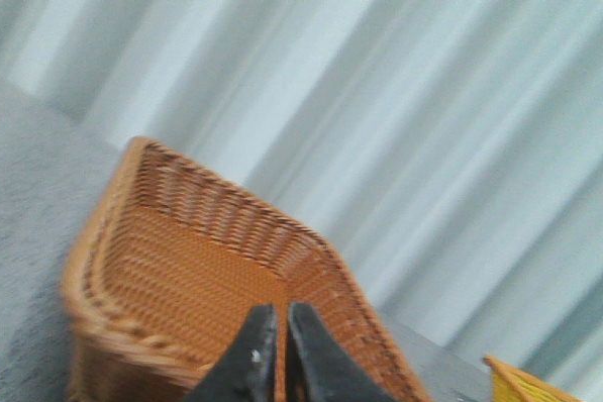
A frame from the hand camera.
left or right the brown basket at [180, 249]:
left
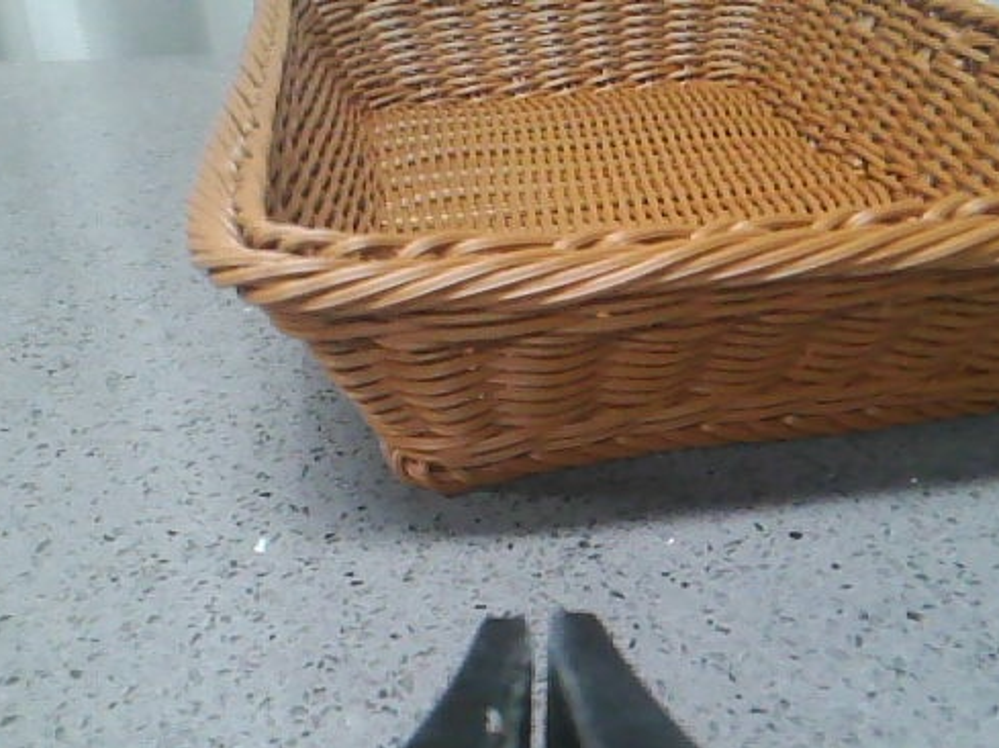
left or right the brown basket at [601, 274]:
right
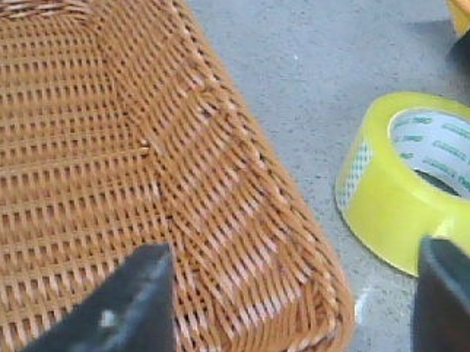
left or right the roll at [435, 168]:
right
